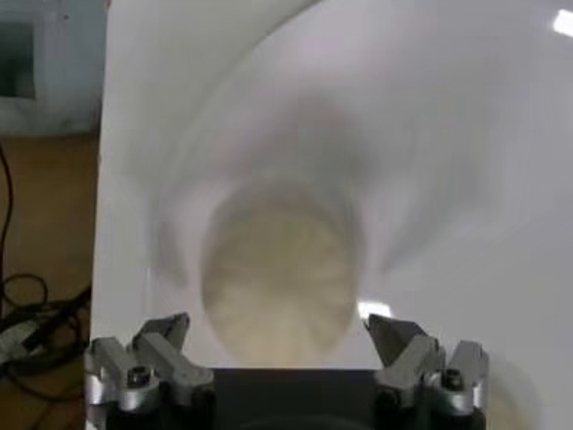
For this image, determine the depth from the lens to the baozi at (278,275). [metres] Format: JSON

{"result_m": 0.225}

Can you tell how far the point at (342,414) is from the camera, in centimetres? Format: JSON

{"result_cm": 14.6}

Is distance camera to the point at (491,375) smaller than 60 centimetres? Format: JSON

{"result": true}

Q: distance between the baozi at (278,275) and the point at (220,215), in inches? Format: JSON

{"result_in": 2.0}

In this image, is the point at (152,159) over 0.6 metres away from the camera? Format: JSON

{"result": false}

